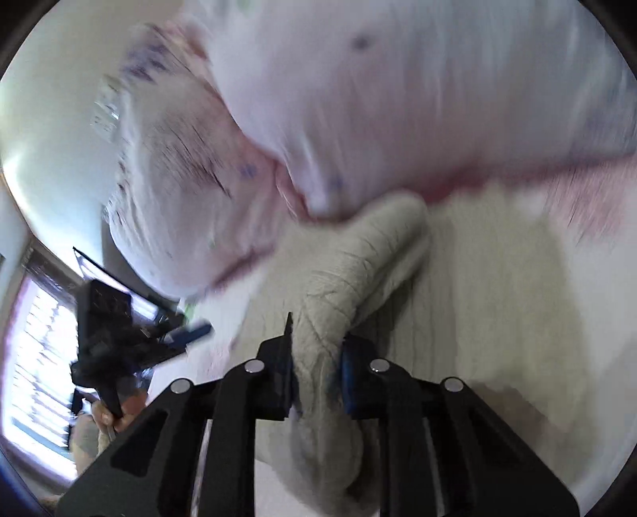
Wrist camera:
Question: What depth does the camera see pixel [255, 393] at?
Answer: about 7.1 cm

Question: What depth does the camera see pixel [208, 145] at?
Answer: about 25.4 cm

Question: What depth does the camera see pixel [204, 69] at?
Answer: about 19.9 cm

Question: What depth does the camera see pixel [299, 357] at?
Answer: about 9.2 cm

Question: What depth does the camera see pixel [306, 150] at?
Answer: about 18.1 cm

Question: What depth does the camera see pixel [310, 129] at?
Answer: about 16.4 cm

